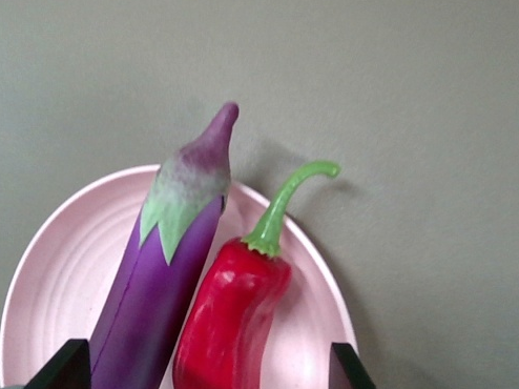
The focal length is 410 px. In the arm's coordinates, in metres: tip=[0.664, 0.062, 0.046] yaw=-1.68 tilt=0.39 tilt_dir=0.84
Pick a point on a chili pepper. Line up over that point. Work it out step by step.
Chili pepper: at (227, 339)
Spot straight below the gripper: (213, 363)
Offset right in the image ≈ 0.007 m
Offset up in the image ≈ 0.010 m
Image right, in the arm's axes = (cos(yaw), sin(yaw)) = (cos(-1.68), sin(-1.68)) = (-0.109, -0.994)
Image up, in the arm's axes = (-sin(yaw), cos(yaw)) = (0.994, -0.109)
Move = offset right * image right + offset up * image up = 0.007 * (-0.109, -0.994) + 0.010 * (0.994, -0.109) = (0.009, -0.008) m
Target = tip + move = (0.664, 0.062) + (0.009, -0.008) = (0.673, 0.054) m
Distance to move = sqrt(0.009^2 + (-0.008)^2) = 0.012 m
Lined up before the move (within 0.02 m)? 0.012 < 0.02, so yes
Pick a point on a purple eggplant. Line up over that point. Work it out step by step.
Purple eggplant: at (160, 291)
Spot straight below the gripper: (213, 363)
Offset right in the image ≈ -0.019 m
Offset up in the image ≈ 0.029 m
Image right, in the arm's axes = (cos(yaw), sin(yaw)) = (cos(-1.68), sin(-1.68)) = (-0.109, -0.994)
Image up, in the arm's axes = (-sin(yaw), cos(yaw)) = (0.994, -0.109)
Move = offset right * image right + offset up * image up = -0.019 * (-0.109, -0.994) + 0.029 * (0.994, -0.109) = (0.031, 0.016) m
Target = tip + move = (0.664, 0.062) + (0.031, 0.016) = (0.695, 0.078) m
Distance to move = sqrt(0.031^2 + 0.016^2) = 0.035 m
Lined up before the move (within 0.02 m)? 0.035 >= 0.02, so no
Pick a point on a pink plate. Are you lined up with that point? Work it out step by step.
Pink plate: at (65, 270)
Spot straight below the gripper: (213, 363)
Offset right in the image ≈ -0.106 m
Offset up in the image ≈ 0.038 m
Image right, in the arm's axes = (cos(yaw), sin(yaw)) = (cos(-1.68), sin(-1.68)) = (-0.109, -0.994)
Image up, in the arm's axes = (-sin(yaw), cos(yaw)) = (0.994, -0.109)
Move = offset right * image right + offset up * image up = -0.106 * (-0.109, -0.994) + 0.038 * (0.994, -0.109) = (0.049, 0.101) m
Target = tip + move = (0.664, 0.062) + (0.049, 0.101) = (0.713, 0.163) m
Distance to move = sqrt(0.049^2 + 0.101^2) = 0.112 m
Lined up (within 0.02 m)? 0.112 >= 0.02, so no
